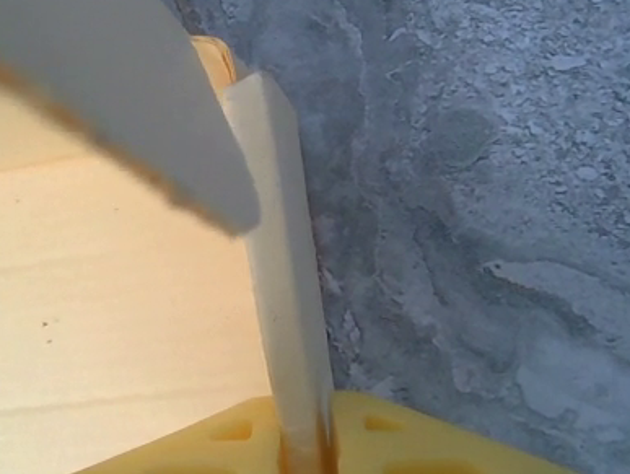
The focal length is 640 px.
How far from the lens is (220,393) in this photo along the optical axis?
0.391ft

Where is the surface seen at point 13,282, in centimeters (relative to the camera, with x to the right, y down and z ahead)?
(-5.8, 0.9, 12.1)

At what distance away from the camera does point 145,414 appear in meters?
0.121

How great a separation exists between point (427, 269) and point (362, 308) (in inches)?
0.56

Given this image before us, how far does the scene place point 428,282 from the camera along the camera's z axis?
0.120 m

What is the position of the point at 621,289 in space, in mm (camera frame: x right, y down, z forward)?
(55, 9, 115)

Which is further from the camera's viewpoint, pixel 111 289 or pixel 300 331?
pixel 111 289

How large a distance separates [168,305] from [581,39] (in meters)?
0.090

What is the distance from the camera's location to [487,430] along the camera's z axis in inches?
4.72

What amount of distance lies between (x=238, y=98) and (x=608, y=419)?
89 mm

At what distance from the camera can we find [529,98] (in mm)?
116

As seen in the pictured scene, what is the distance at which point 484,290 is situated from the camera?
0.119 m

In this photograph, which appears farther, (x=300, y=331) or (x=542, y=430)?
(x=542, y=430)

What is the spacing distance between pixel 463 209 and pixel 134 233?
61 millimetres

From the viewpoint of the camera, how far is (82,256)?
4.66 inches

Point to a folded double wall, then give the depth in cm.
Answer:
(288, 284), 7.9 cm

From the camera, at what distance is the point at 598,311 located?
0.116m
